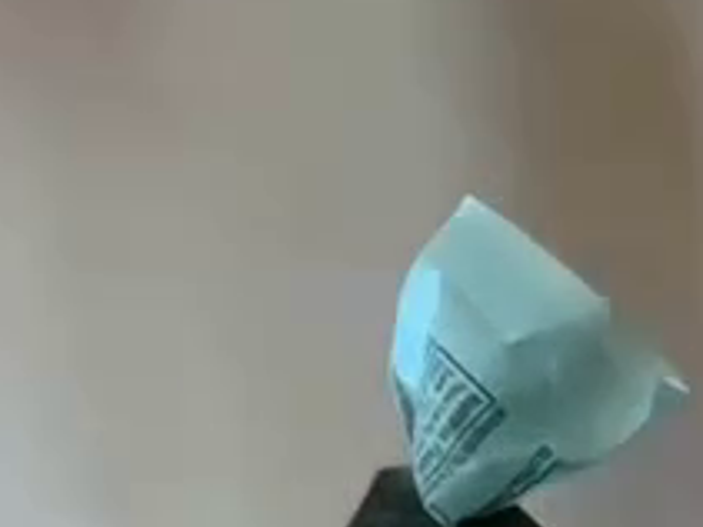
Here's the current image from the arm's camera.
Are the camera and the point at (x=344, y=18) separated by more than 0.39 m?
nope

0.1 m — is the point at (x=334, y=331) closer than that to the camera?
nope

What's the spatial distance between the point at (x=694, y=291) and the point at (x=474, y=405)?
0.087 m

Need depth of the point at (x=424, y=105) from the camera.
0.179 m

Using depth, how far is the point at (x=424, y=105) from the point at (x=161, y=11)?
0.049 m

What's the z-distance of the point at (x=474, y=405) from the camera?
0.096 m

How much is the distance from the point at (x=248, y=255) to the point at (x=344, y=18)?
0.044 m

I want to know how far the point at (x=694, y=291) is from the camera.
0.171 m

